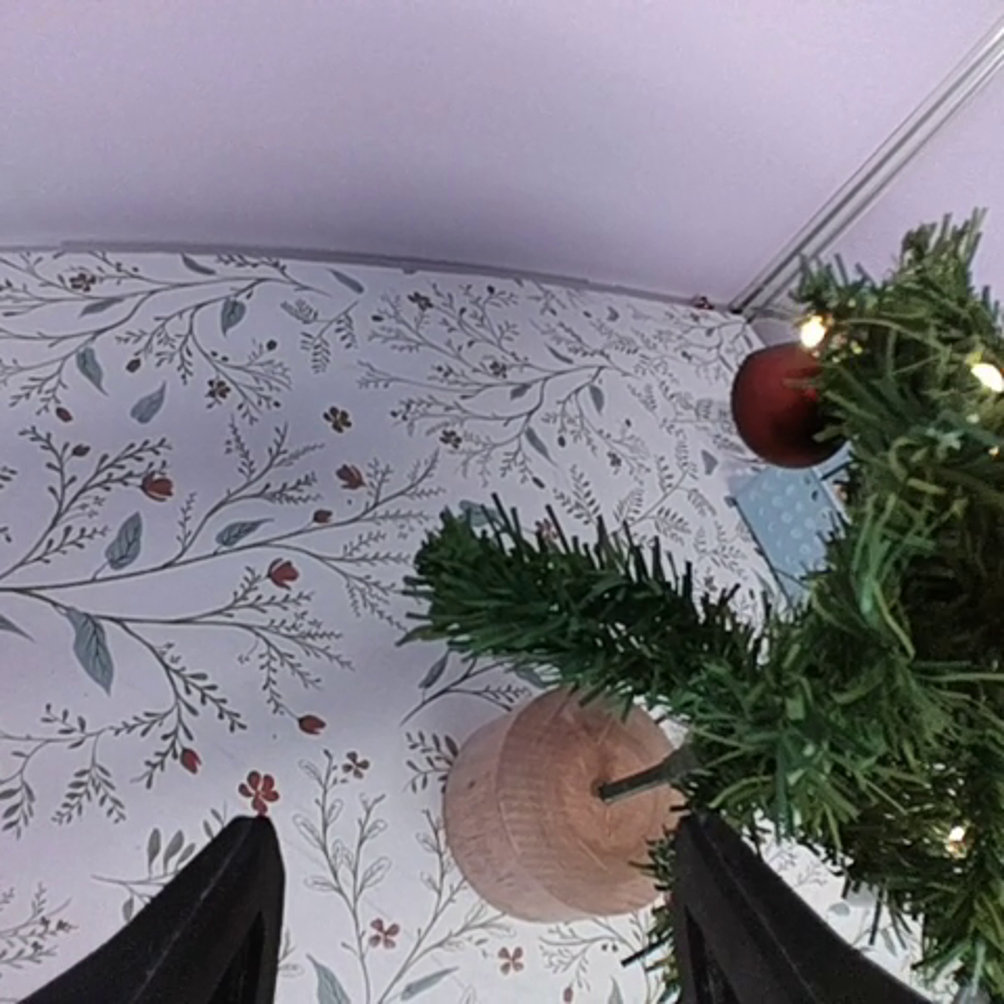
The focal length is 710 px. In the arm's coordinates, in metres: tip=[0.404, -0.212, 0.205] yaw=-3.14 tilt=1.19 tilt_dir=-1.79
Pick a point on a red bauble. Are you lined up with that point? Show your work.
Red bauble: pixel (777, 402)
Spot straight below the gripper: (221, 916)
Error right in the image ≈ 0.120 m
Error up in the image ≈ 0.155 m
Image right, in the arm's axes = (cos(yaw), sin(yaw)) = (cos(-3.14), sin(-3.14)) = (-1.000, -0.002)
Image up, in the arm's axes = (-sin(yaw), cos(yaw)) = (0.002, -1.000)
Move = error right × image right + error up × image up = 0.120 × (-1.000, -0.002) + 0.155 × (0.002, -1.000) = (-0.120, -0.155) m
New position = tip + move = (0.404, -0.212) + (-0.120, -0.155) = (0.284, -0.367) m
Distance to move = √((-0.120)² + (-0.155)²) = 0.196 m
Lined up (within 0.02 m)? 0.196 ≥ 0.02, so no
